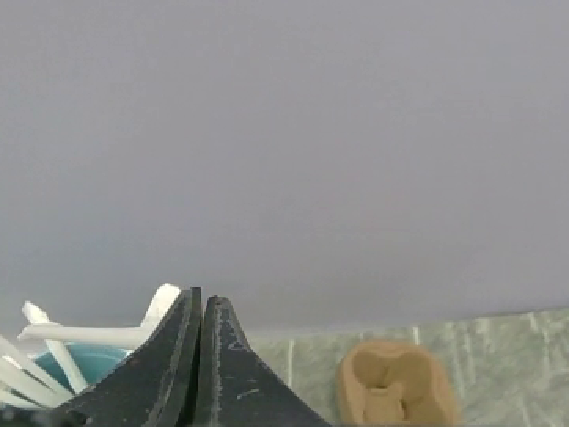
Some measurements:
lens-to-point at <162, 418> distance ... 8 cm
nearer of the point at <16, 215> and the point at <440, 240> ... the point at <16, 215>
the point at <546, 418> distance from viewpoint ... 67 cm
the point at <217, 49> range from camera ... 34 cm
